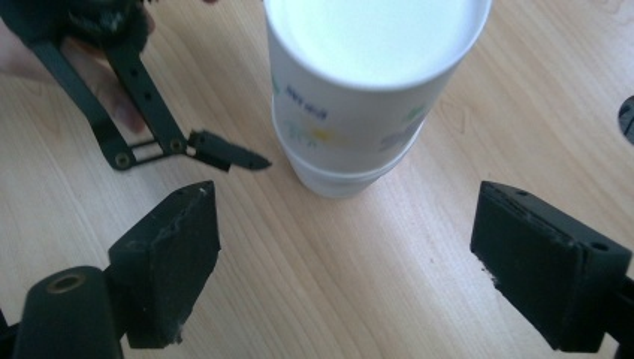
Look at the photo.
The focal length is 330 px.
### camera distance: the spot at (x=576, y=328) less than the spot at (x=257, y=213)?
Yes

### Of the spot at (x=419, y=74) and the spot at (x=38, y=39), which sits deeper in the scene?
The spot at (x=38, y=39)

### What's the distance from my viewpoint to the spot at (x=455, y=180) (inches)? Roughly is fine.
10 in

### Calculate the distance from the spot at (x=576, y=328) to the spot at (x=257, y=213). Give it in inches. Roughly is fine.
8 in

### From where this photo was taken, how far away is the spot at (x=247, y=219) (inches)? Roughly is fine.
10 in

